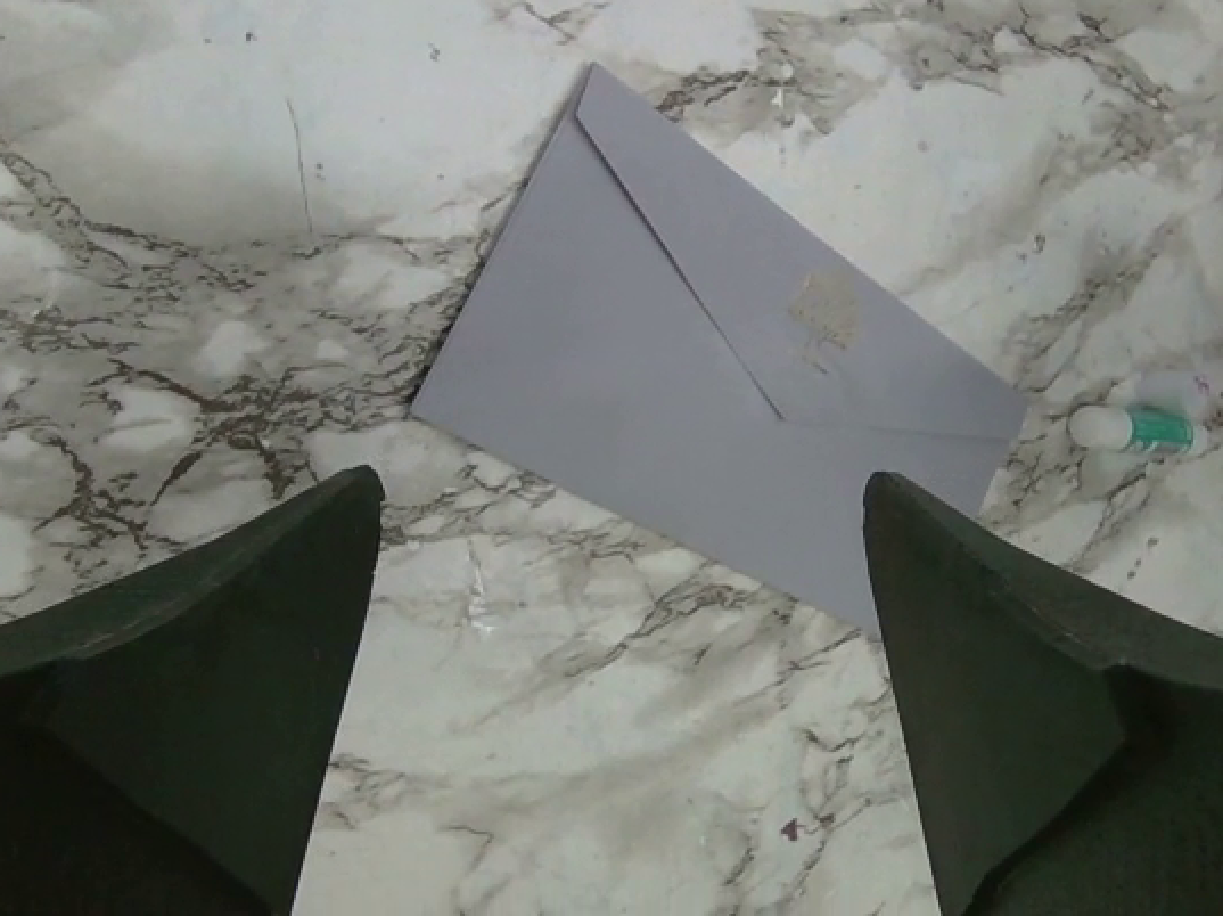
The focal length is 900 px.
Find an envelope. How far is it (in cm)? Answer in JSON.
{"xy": [661, 347], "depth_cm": 27.4}
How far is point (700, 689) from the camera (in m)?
0.296
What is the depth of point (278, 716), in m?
0.110
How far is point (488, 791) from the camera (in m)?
0.261
